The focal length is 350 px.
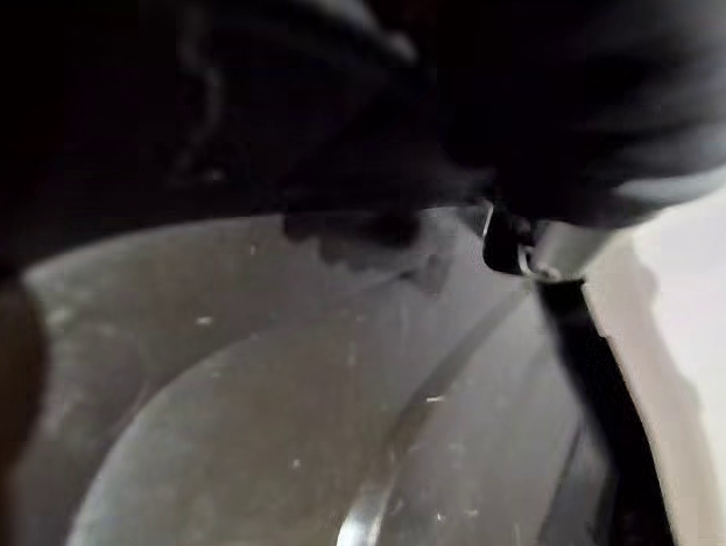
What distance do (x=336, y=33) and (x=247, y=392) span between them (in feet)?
0.24

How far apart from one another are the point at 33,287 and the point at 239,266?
41 mm

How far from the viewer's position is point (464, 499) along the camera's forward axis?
0.13 metres

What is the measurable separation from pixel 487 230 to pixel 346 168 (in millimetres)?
54

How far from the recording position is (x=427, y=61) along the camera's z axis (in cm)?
6.6

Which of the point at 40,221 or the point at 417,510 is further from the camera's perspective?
the point at 417,510

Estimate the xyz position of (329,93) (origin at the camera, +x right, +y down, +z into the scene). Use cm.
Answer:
(-0.8, -4.4, 8.8)

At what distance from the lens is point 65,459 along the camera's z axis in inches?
2.44

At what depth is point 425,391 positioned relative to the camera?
0.11 m

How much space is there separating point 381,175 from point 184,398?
0.07 meters

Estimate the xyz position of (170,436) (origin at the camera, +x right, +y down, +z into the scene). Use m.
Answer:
(-0.036, 0.031, 0.066)

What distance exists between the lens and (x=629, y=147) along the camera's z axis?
59 mm

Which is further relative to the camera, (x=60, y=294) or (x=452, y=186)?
(x=452, y=186)

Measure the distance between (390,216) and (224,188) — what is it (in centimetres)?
4.8

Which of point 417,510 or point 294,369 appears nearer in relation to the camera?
point 294,369

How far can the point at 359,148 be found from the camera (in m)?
0.10

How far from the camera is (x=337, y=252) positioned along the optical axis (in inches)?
3.81

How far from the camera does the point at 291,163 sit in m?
0.09

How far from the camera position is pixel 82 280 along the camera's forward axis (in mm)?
77

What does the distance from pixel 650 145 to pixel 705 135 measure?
0.043ft

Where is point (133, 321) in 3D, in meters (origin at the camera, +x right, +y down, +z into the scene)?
(-0.047, 0.010, 0.074)
